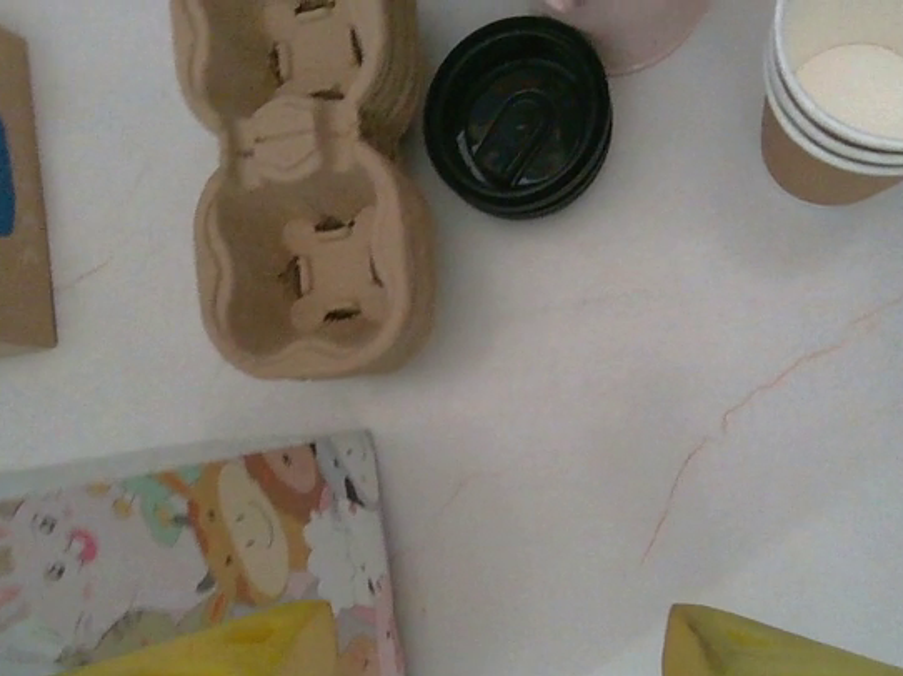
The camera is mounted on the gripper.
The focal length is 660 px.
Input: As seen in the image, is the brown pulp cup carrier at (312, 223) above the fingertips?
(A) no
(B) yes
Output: B
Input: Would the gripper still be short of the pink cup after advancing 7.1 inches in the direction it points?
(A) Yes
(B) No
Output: A
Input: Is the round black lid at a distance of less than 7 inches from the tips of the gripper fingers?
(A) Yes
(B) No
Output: B
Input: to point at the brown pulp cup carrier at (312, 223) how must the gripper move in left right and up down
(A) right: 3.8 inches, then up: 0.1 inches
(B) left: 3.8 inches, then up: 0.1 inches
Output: B
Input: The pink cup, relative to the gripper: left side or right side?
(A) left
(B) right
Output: B
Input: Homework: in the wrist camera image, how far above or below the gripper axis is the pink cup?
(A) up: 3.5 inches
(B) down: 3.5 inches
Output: A
